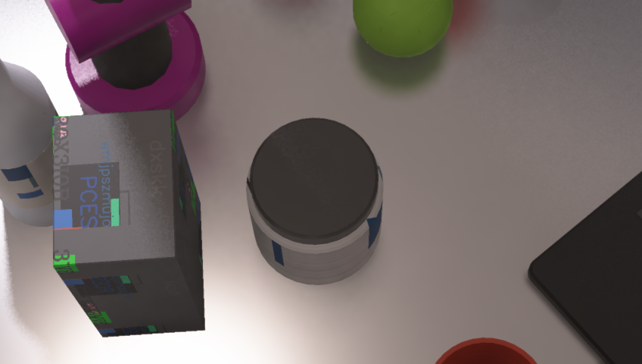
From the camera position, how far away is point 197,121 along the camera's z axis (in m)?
1.007

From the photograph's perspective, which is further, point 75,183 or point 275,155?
point 275,155

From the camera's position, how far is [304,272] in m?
0.934

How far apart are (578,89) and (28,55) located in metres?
0.389

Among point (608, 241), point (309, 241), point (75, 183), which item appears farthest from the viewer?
point (608, 241)

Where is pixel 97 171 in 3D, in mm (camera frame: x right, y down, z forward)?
(-126, -6, 815)

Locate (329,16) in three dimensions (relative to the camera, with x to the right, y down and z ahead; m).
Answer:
(0.006, -0.118, 1.032)

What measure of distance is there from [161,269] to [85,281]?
1.88 inches

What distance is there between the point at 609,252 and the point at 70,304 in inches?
14.16

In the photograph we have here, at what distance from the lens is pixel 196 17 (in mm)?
1034

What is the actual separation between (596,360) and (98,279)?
1.101 ft

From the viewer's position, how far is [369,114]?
100.6 cm

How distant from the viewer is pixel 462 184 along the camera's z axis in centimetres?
98.8

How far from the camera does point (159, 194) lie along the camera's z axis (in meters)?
0.809

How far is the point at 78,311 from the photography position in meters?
0.963

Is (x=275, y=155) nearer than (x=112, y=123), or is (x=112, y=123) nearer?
(x=112, y=123)

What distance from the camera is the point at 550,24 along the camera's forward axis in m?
1.026
